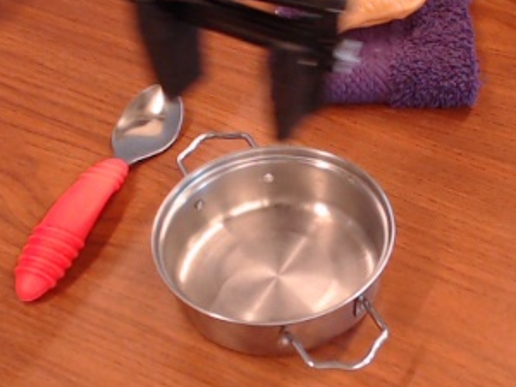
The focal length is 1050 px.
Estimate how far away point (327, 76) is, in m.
0.410
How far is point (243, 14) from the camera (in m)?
0.394
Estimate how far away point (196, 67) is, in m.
0.439
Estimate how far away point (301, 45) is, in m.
0.375
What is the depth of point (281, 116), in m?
0.403
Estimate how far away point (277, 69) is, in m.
0.386
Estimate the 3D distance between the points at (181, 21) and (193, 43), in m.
0.015
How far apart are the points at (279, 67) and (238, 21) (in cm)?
2.7
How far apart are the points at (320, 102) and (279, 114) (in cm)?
2.4
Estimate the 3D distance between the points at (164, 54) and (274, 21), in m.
0.052
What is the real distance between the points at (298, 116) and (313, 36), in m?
0.035
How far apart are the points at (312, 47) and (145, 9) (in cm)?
7.1
